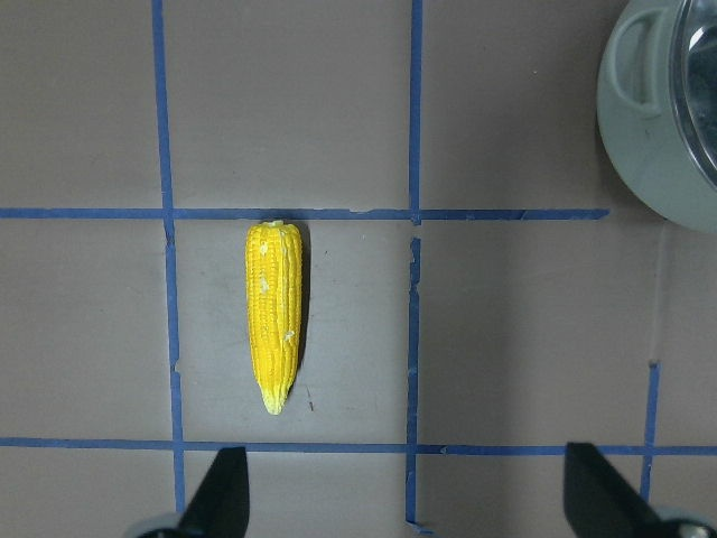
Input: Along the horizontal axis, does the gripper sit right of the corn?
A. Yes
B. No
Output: A
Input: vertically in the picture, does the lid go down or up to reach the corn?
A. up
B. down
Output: B
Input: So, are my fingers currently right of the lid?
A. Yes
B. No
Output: B
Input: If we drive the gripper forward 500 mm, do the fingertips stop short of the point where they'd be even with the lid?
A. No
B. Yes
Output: A
